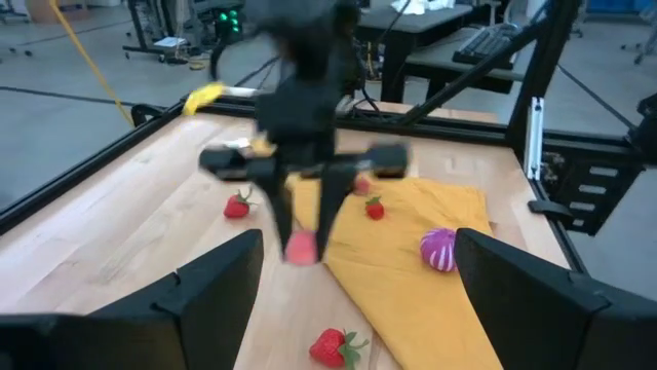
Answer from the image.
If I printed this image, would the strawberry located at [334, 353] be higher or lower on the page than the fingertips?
lower

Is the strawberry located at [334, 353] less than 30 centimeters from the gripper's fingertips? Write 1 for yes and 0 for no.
1

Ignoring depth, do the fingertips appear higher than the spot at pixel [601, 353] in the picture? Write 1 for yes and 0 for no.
1

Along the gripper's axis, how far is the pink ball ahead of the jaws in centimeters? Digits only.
24.3

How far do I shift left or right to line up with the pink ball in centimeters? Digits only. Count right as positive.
11.1

